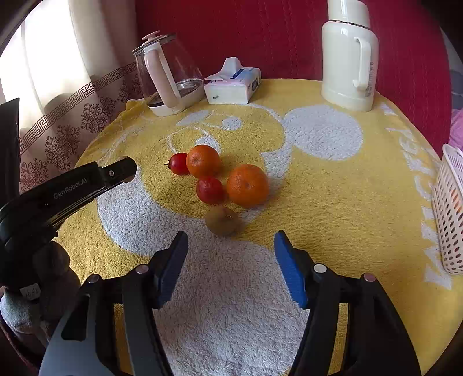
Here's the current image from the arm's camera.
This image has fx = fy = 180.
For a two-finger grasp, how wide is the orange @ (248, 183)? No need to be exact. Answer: 4 cm
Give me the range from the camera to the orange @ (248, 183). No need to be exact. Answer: Roughly 16 cm.
